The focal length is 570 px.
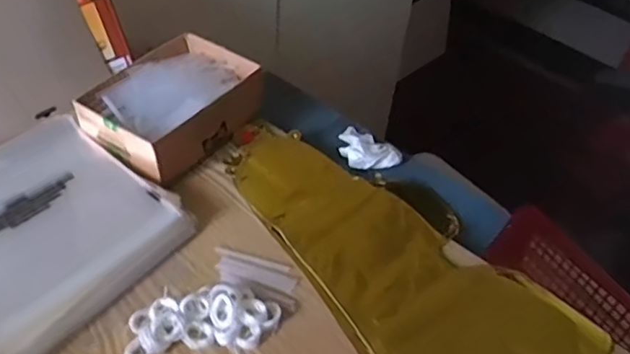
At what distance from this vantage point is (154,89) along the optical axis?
25.49 inches

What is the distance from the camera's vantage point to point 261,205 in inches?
24.95

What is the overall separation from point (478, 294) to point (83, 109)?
46.4cm

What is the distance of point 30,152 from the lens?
0.617 metres

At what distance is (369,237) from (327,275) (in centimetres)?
6.0

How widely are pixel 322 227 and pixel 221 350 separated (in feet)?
0.548

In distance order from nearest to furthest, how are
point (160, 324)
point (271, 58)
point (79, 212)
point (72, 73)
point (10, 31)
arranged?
point (160, 324) < point (79, 212) < point (10, 31) < point (72, 73) < point (271, 58)

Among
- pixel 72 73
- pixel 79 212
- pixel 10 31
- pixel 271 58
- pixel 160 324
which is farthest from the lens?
pixel 271 58

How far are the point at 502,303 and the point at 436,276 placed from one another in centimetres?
6.9

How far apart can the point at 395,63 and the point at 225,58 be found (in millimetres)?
1055

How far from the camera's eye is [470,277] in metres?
0.579

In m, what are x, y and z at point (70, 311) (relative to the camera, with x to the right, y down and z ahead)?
(-0.221, 0.121, 0.520)

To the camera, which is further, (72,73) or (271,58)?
(271,58)

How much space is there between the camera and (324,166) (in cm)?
66.8

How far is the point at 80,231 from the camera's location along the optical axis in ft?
1.857

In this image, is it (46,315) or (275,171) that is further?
(275,171)

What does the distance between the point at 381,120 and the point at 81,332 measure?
4.703 feet

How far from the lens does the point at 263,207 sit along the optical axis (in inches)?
24.86

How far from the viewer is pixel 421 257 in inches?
22.97

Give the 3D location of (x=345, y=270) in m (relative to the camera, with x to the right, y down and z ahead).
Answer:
(0.031, 0.093, 0.575)

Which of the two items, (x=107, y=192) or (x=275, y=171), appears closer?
(x=107, y=192)

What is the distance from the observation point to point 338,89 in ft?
5.968

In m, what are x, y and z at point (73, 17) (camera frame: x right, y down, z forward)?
(-0.303, -0.200, 0.708)
